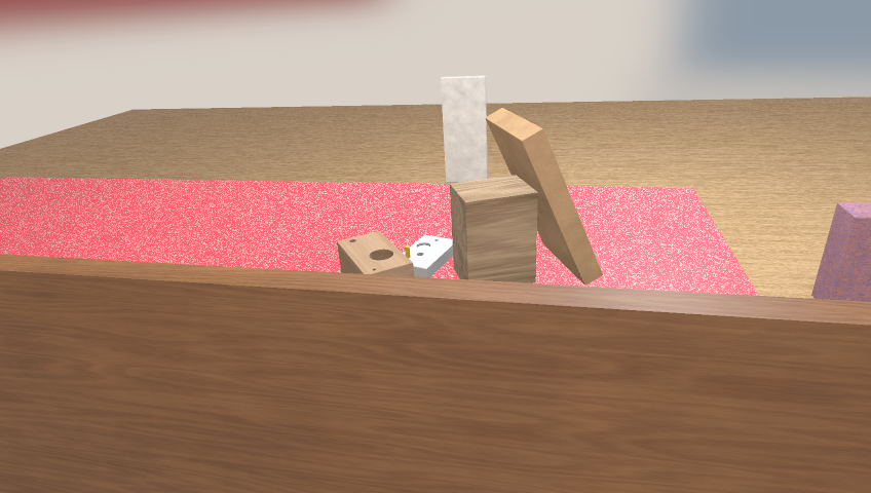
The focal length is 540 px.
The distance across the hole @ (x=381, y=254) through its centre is 3.3 centimeters.
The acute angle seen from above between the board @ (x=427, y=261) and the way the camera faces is 30 deg.
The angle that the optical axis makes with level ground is 25 deg.
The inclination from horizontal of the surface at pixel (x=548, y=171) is 90 deg.
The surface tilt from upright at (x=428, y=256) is 90 deg.
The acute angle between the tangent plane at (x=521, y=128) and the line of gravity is 66 deg.
